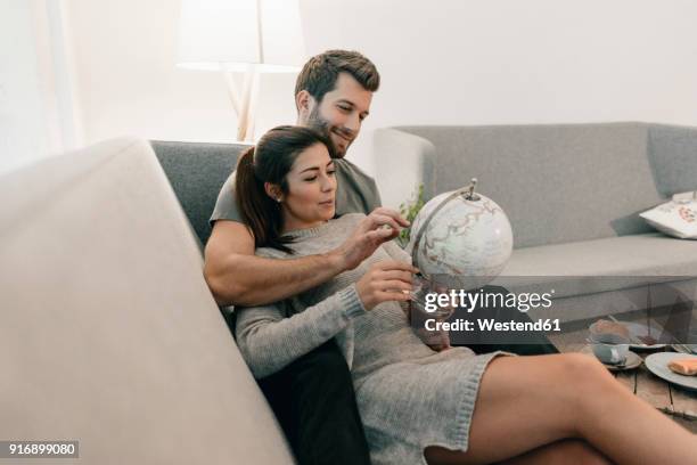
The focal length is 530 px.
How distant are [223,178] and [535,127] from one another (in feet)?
5.34

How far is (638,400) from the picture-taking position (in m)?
0.74

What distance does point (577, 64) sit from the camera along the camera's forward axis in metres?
2.75

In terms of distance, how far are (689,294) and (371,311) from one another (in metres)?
1.45

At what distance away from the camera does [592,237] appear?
2414 mm

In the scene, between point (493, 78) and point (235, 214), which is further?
point (493, 78)

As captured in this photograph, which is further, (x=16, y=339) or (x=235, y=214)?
(x=235, y=214)

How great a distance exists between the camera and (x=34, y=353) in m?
0.31

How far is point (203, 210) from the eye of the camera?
1295 mm

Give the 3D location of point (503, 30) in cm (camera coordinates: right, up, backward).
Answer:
(76, 99, -259)

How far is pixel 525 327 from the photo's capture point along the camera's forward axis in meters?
1.06

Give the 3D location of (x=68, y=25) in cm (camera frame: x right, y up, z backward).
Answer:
(-104, 77, -196)

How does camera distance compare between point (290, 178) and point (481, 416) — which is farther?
point (290, 178)

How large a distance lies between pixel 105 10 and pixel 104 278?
1927mm

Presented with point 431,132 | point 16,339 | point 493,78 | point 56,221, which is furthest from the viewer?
point 493,78

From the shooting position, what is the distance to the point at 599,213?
2.41 meters

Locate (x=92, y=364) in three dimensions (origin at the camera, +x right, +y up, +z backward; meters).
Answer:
(-0.17, -0.09, -0.36)

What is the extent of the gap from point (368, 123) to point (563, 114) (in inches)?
42.5

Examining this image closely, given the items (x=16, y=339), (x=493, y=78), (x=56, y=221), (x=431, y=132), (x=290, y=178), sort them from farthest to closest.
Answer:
(x=493, y=78) > (x=431, y=132) > (x=290, y=178) > (x=56, y=221) > (x=16, y=339)

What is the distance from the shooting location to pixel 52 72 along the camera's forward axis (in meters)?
1.92

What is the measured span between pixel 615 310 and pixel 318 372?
1.13 m

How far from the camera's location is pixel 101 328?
392 millimetres

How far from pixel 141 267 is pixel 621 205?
2.41 meters
